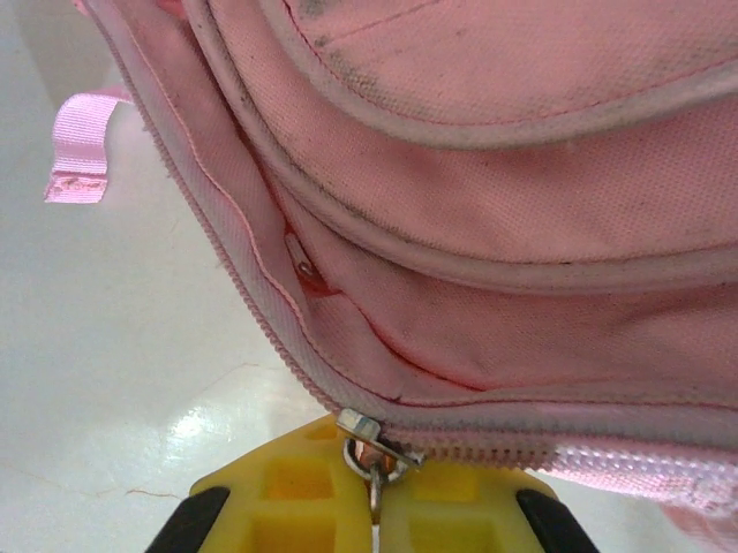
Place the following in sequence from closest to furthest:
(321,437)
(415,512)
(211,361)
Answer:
(415,512) → (321,437) → (211,361)

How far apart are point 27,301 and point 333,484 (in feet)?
0.795

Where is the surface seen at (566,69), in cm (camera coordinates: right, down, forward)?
(3.2, -3.3, 7.2)

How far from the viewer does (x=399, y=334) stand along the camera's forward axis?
0.088 metres

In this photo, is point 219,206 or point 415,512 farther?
point 219,206

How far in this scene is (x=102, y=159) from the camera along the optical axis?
20.7 centimetres

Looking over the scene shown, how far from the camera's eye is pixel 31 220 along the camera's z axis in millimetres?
231

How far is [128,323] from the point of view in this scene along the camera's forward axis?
8.55 inches

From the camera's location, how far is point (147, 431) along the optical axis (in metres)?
0.219

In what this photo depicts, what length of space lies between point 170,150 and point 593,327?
0.091 m

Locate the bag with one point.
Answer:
(519,173)

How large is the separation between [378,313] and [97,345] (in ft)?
0.632

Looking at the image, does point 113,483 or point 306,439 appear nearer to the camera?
point 306,439

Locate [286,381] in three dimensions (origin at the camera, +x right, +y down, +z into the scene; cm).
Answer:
(-3.4, 4.5, 19.3)

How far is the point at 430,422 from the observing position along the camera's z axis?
6.6 centimetres

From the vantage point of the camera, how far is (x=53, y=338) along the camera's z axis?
233 millimetres

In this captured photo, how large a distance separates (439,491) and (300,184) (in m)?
0.067

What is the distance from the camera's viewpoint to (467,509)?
0.197 ft
